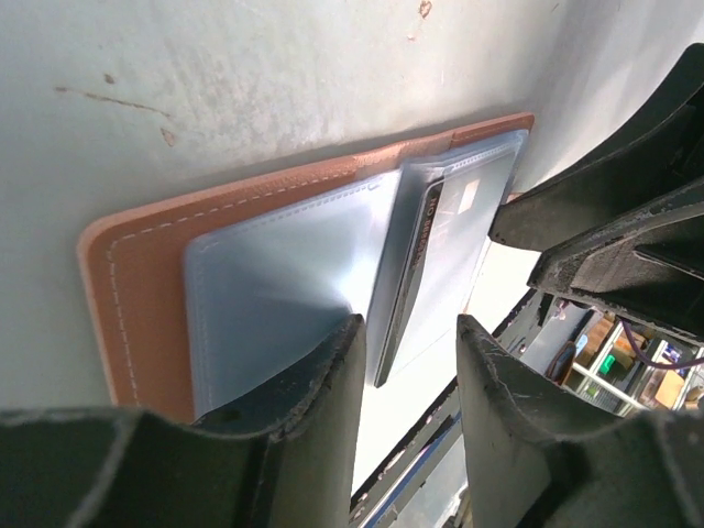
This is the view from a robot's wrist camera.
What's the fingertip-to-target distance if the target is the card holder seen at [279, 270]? Something like 5.3cm.
